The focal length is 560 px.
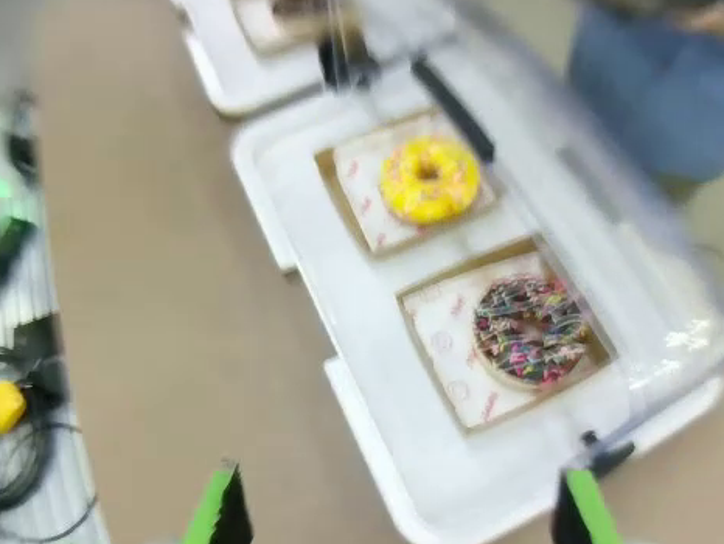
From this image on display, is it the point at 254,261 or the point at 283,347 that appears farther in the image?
the point at 254,261

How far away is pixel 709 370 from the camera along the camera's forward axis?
0.278 m

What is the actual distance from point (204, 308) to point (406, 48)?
0.978 feet

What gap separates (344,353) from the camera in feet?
1.550

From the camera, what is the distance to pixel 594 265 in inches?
11.25

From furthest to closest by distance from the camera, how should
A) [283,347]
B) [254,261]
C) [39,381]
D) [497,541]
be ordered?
[39,381], [254,261], [283,347], [497,541]

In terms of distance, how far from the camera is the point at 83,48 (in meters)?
0.753

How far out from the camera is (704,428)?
40.7 centimetres

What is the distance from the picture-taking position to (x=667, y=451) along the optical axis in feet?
1.326

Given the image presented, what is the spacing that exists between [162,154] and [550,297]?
45.0cm

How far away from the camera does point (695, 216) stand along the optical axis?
1.530 metres

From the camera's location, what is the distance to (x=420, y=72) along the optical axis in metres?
0.351

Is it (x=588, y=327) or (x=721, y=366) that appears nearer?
(x=721, y=366)

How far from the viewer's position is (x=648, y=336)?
27.2 centimetres

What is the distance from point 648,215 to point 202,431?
15.17 inches

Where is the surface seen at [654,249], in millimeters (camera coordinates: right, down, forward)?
(173, -16, 302)

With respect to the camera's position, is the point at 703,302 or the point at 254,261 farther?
the point at 254,261

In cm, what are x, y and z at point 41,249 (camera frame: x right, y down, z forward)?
(-49.1, -4.3, 76.8)

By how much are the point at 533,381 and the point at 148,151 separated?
491mm

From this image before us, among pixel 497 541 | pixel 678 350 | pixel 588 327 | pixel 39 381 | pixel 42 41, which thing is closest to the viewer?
pixel 678 350

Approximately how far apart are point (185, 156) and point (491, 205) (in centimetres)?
34.1

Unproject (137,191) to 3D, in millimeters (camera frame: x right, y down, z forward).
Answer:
(-251, -93, 596)

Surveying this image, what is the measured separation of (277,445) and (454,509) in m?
0.154
